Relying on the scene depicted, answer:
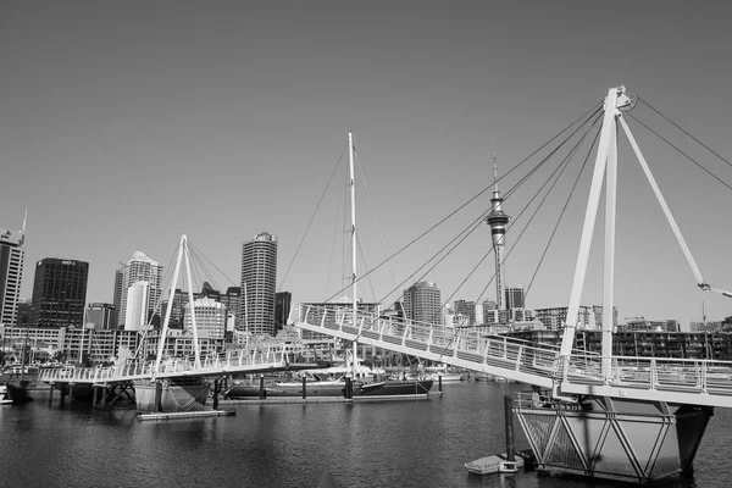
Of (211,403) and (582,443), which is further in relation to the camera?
(211,403)

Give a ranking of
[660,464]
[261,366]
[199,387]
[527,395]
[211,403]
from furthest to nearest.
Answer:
1. [211,403]
2. [199,387]
3. [261,366]
4. [527,395]
5. [660,464]

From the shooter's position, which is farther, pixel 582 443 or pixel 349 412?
pixel 349 412

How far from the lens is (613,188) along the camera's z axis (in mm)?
28469

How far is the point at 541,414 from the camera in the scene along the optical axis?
91.1 feet

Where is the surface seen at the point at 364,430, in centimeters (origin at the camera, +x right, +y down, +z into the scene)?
(-15, 1561, 4941)

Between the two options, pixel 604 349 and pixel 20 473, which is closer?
pixel 604 349

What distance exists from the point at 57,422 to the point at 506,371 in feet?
150

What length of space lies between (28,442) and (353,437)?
23397 millimetres

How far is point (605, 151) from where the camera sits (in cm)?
2777

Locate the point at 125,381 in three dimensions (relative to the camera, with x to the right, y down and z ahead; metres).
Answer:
(-27.72, 15.79, 67.75)

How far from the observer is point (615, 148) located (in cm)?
2862

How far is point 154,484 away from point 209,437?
15169 millimetres

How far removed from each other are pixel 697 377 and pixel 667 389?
1.22m

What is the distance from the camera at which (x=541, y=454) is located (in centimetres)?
2844

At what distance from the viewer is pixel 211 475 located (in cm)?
3147

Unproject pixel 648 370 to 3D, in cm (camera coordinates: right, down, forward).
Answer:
(1179, 527, 2458)

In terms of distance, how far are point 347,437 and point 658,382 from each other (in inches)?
998

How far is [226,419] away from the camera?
185ft

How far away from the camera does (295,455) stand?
121 ft

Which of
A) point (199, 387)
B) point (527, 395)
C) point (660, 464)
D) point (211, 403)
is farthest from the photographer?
point (211, 403)

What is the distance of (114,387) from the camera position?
237ft

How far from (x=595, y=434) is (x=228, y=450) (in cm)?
2357
